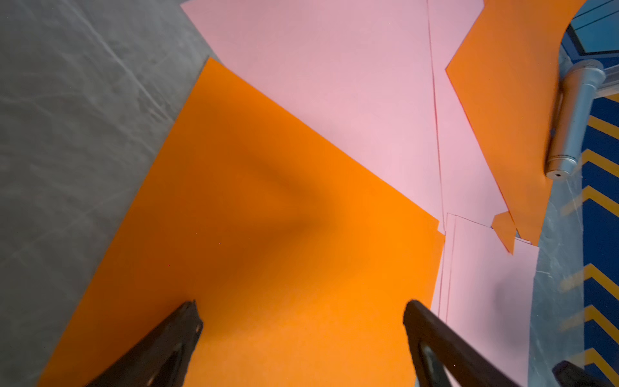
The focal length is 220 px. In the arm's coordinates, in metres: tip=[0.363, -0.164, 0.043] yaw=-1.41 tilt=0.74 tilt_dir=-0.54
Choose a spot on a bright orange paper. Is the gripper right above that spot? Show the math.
Bright orange paper: pixel (263, 227)
Where the gripper would land: (278, 292)
Error right in the image: about -0.010 m
Error up in the image: about 0.033 m
Image right, in the arm's axes = (cos(yaw), sin(yaw)) = (cos(-1.41), sin(-1.41)) = (0.160, -0.987)
Image up, in the arm's axes = (-sin(yaw), cos(yaw)) = (0.987, 0.160)
Move = error right * image right + error up * image up = -0.010 * (0.160, -0.987) + 0.033 * (0.987, 0.160) = (0.031, 0.015) m
Goal = tip + move = (0.363, -0.164) + (0.031, 0.015) = (0.394, -0.149) m
Distance to move = sqrt(0.031^2 + 0.015^2) = 0.034 m
Lined up (within 0.02 m)? 0.034 >= 0.02, so no
